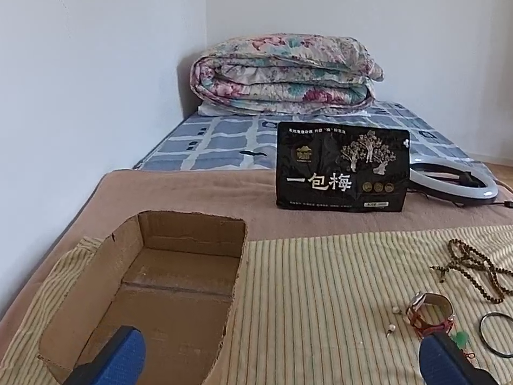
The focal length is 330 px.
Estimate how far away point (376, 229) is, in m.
0.537
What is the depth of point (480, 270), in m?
0.437
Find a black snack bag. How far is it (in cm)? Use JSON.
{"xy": [329, 167], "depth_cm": 55.8}
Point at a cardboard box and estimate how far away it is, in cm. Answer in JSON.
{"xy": [163, 274], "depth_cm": 41.6}
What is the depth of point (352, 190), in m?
0.567
